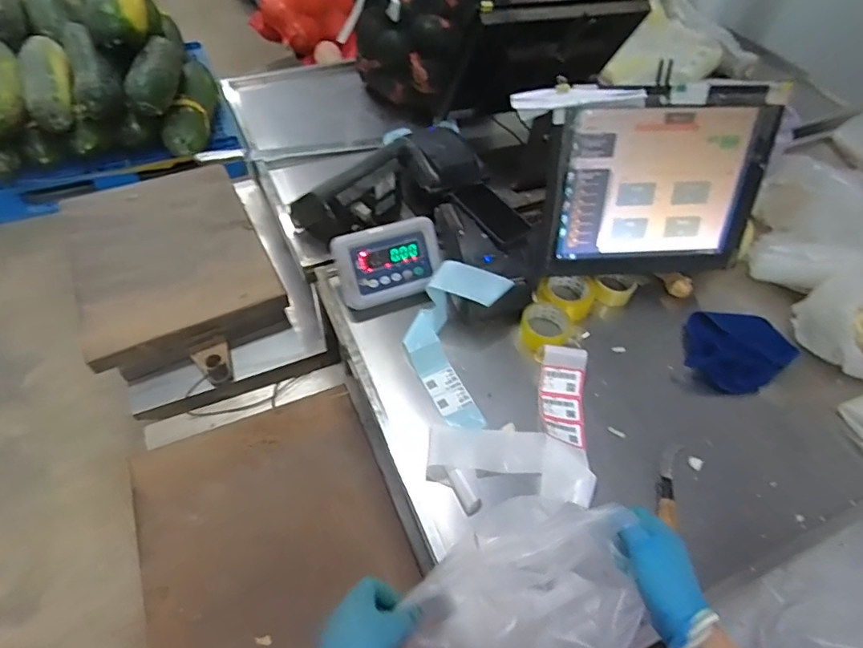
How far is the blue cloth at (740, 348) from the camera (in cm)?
96.1
